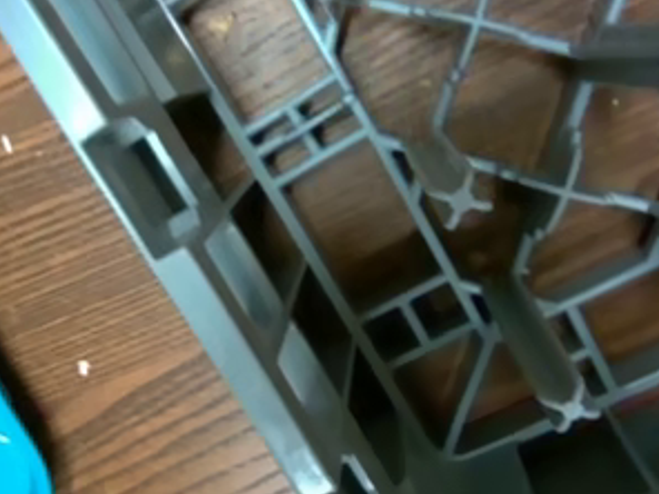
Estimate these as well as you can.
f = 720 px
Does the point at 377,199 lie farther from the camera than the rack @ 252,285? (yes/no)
yes
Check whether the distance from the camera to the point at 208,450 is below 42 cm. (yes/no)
yes
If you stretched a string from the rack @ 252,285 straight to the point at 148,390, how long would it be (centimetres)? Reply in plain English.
The Euclidean distance from the rack @ 252,285 to the point at 148,390 measures 11.6 cm.
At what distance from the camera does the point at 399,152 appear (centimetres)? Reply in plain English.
The point at 399,152 sits 24.5 cm from the camera.
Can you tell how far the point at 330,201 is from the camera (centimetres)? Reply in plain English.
The camera is separated from the point at 330,201 by 25.0 cm.
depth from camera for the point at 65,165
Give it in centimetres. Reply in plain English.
The point at 65,165 appears at a camera distance of 24.9 cm.
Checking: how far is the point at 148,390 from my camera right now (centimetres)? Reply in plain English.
From the lens, the point at 148,390 is about 27.0 cm away.
